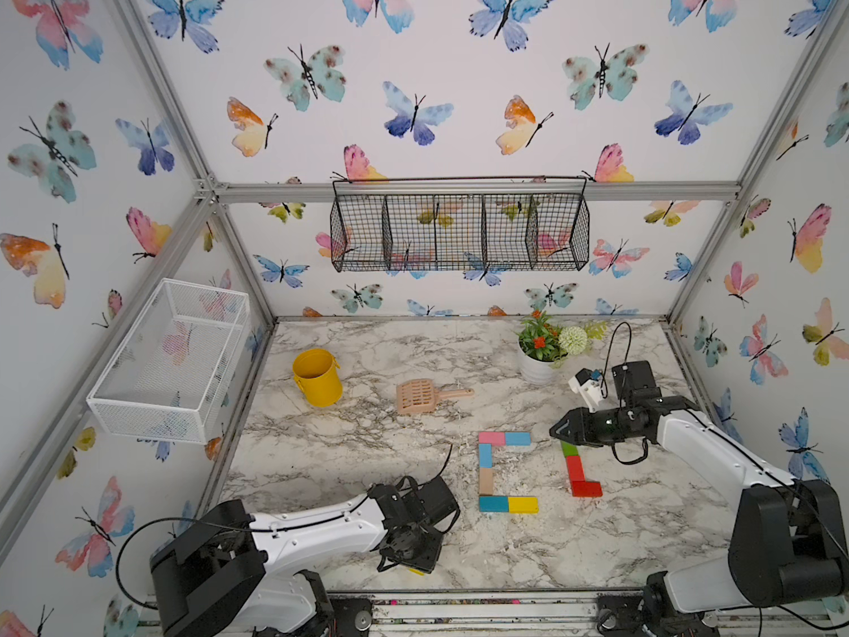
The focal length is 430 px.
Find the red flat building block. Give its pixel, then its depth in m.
(575, 469), 0.937 m
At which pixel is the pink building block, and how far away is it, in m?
(485, 438), 0.982 m
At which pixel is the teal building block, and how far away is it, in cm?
(492, 503), 89.0 cm
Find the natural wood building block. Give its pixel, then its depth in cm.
(486, 476), 92.5 cm
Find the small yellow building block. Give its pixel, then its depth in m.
(518, 505), 0.885 m
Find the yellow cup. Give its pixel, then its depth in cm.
(316, 372), 98.5 cm
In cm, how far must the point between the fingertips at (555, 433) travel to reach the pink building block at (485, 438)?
17.7
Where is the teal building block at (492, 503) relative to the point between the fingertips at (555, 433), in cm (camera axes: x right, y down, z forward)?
-12.8, 15.1, 1.7
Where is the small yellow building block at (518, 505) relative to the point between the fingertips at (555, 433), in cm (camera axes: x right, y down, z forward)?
-7.6, 15.4, 1.2
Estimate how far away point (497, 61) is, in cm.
75.9
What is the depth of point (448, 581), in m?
0.80
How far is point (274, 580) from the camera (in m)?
0.57
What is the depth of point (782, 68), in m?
0.79
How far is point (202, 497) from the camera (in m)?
0.95
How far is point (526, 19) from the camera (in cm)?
73.7
